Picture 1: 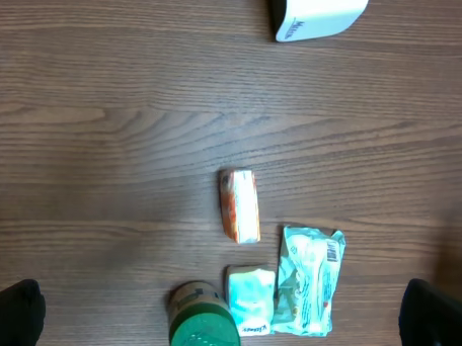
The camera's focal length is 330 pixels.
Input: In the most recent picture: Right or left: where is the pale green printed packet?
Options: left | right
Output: right
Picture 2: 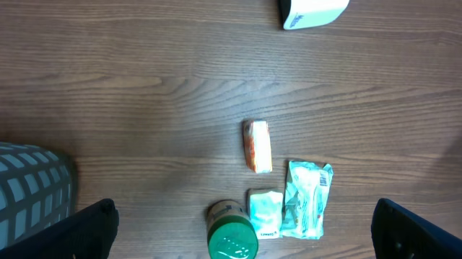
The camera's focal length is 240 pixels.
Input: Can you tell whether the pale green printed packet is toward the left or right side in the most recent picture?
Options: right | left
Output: right
